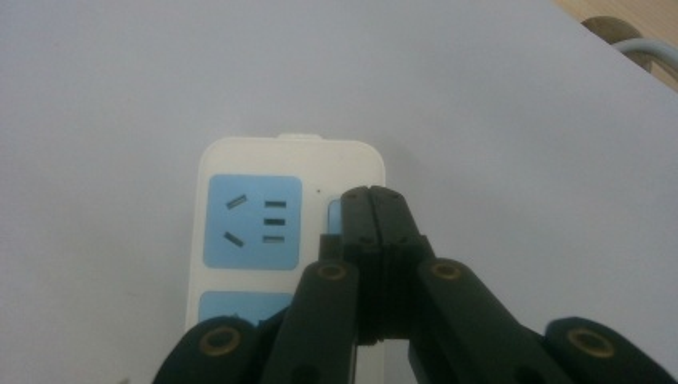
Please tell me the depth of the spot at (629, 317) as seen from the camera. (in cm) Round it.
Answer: 16 centimetres
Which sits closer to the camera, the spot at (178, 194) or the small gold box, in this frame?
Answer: no small gold box in this image
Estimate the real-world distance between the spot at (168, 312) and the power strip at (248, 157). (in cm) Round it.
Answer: 8 centimetres
